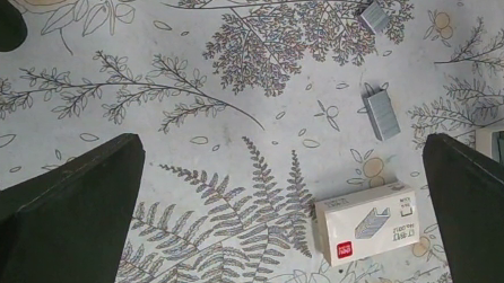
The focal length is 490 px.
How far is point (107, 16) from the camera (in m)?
0.226
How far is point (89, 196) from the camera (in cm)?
10.8
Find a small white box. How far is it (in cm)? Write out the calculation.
Pixel: (368, 219)
Endpoints: (318, 236), (416, 211)
Size in the image = √((416 - 318)² + (236 - 211)²) = 101 px
Physical size ≈ 5.6 cm
Depth = focal length · physical size / size in the image = 490 · 5.6 / 101 = 27.2 cm
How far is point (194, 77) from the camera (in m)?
0.241
